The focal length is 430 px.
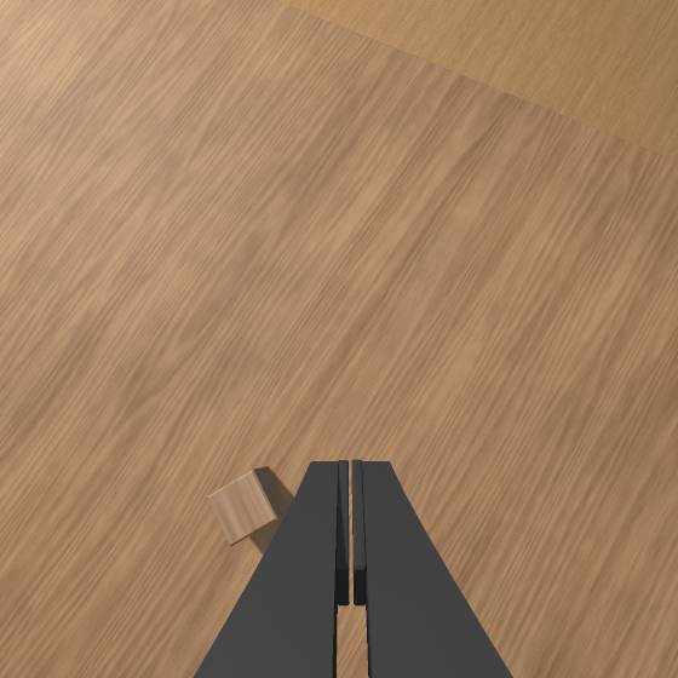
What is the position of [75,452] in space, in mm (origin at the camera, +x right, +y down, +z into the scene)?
(-148, 63, 244)

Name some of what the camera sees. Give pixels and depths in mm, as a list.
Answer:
- block [248, 504]: 200 mm

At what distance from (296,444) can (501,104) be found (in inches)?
9.01

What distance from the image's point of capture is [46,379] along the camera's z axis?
0.256 m

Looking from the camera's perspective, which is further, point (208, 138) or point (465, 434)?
point (208, 138)

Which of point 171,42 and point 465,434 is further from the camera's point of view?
point 171,42

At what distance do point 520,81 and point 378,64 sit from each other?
42.25 inches

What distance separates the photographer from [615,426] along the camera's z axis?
20.9 centimetres

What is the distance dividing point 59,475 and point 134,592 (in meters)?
0.077

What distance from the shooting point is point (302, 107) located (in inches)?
10.82

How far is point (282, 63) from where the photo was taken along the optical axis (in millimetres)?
285

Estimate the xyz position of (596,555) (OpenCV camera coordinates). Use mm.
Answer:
(117, 99, 198)

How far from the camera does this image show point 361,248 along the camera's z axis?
0.813 feet

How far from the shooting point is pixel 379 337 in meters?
0.235

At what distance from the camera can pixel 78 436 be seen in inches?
9.66

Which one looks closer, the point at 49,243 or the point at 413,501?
the point at 413,501

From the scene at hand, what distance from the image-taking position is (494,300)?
0.231m

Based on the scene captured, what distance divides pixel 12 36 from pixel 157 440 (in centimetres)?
32.7
